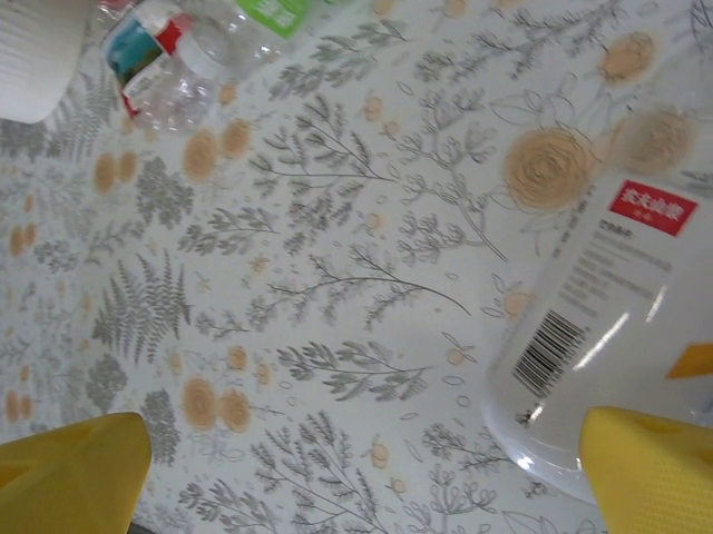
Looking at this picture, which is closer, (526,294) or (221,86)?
(526,294)

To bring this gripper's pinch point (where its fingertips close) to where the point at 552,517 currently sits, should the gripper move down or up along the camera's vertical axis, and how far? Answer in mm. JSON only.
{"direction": "down", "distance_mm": 80}

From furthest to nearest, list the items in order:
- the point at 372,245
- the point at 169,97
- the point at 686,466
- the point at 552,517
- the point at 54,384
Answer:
the point at 54,384 > the point at 169,97 > the point at 372,245 > the point at 552,517 > the point at 686,466

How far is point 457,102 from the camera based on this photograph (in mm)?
229

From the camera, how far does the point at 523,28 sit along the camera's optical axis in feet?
0.695

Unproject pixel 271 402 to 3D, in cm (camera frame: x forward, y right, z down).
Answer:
(29.4, -6.0, 9.2)

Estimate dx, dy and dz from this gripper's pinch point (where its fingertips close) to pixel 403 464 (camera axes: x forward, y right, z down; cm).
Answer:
(14.5, 2.3, 7.3)

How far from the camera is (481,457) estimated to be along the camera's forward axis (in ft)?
0.708

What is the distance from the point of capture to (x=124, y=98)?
343mm

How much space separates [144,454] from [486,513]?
0.182 meters

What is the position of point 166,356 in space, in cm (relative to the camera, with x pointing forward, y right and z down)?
(35.9, -16.0, 7.5)

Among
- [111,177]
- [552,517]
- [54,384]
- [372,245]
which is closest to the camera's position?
[552,517]

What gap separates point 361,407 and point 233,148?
0.679 feet

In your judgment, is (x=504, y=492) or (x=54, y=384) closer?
(x=504, y=492)

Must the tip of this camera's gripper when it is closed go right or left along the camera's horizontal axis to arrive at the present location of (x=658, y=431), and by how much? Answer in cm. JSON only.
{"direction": "right", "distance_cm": 5.4}

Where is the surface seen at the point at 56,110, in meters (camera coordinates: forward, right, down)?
(0.487, -0.344, -0.177)

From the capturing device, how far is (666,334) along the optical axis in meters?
0.124

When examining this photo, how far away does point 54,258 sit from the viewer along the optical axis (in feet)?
1.563

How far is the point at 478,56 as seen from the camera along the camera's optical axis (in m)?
0.223

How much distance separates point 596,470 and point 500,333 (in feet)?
0.409

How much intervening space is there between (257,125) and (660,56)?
0.779 feet

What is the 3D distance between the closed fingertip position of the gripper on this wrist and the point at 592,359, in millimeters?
81

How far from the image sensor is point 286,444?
28.5 centimetres

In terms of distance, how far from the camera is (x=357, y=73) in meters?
0.265

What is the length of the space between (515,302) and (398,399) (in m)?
0.085

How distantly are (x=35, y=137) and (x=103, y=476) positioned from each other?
586 millimetres
